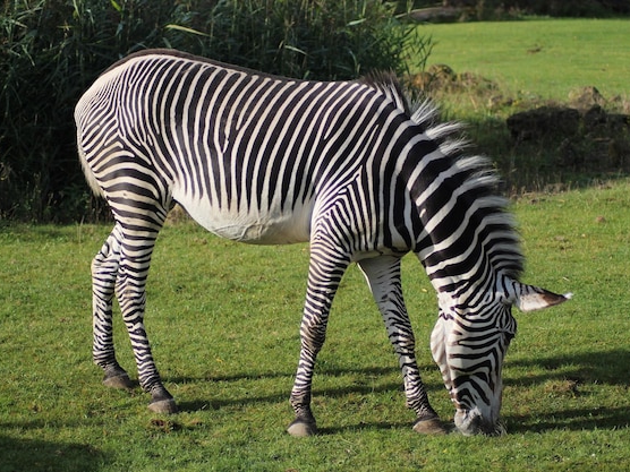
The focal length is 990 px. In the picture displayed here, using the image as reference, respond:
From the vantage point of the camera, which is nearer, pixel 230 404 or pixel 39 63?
pixel 230 404

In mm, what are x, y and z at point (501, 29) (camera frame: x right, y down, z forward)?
(5884, -6510, 31266)

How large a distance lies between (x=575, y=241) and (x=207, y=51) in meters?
5.53

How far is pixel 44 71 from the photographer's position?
1289cm

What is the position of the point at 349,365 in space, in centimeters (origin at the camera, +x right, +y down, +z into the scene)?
(29, 108, 829)

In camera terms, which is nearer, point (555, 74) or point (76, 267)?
point (76, 267)

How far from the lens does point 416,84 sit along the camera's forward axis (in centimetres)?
1809

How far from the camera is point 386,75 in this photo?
7060 mm

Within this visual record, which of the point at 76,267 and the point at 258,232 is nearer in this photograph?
the point at 258,232

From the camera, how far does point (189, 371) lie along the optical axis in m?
8.13

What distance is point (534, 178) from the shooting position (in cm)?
1480

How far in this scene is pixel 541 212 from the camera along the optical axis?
42.2 feet

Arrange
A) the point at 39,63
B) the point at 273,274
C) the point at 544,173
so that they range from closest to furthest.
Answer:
the point at 273,274
the point at 39,63
the point at 544,173

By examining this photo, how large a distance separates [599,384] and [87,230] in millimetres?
6720

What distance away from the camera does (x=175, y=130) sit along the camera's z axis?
7.35m

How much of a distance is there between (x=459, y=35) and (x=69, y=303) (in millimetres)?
22901

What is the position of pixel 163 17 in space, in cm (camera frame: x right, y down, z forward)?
(-208, -301, 1369)

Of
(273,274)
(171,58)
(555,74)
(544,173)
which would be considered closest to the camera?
(171,58)

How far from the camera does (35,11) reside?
12.7 metres

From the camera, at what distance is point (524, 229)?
12.1m

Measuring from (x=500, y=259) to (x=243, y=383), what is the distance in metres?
2.44

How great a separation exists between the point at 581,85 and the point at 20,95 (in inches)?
529

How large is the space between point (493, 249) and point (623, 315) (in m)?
3.35
